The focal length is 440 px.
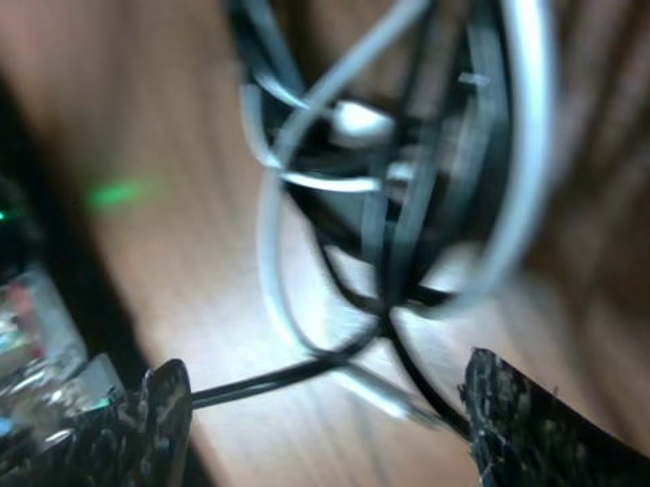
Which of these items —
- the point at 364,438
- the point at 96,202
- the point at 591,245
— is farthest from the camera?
the point at 96,202

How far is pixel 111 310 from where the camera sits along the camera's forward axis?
0.270 meters

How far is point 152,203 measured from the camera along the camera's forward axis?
214 mm

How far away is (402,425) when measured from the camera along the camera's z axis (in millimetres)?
154

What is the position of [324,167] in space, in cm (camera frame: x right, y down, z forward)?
(0.0, -2.3, 13.0)

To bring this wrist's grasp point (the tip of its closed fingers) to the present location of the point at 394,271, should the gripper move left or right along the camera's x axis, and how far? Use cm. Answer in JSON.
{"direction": "right", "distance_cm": 2.2}

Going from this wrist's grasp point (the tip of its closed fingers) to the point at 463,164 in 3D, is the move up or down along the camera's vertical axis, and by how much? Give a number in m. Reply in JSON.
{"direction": "up", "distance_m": 0.055}

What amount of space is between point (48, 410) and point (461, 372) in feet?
0.864

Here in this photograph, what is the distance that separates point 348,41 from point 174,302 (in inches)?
6.27

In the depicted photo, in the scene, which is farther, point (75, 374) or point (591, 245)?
point (75, 374)

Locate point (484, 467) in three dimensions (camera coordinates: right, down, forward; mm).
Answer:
(26, 37, 73)

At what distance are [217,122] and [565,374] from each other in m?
0.143

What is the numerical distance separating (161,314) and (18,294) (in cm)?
10.5

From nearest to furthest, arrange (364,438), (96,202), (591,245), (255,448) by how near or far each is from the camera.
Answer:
(591,245) → (364,438) → (255,448) → (96,202)

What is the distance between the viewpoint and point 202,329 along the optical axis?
0.217m

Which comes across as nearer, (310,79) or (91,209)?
(310,79)

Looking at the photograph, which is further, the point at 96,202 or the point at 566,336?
the point at 96,202

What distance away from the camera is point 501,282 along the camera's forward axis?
119 mm

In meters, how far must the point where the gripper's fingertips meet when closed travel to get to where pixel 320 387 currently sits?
0.083

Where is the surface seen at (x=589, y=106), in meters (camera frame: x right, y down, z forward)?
(0.058, -0.030, 0.096)

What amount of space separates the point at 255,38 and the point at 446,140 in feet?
0.221

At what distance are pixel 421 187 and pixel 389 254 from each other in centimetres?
2.1

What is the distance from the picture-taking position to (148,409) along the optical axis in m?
0.078

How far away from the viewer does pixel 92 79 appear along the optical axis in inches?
8.51

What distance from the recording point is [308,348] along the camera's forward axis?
0.570ft

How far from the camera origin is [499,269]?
118 mm

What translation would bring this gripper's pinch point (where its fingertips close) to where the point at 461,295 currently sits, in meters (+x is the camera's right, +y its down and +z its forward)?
(0.041, -0.020, 0.031)
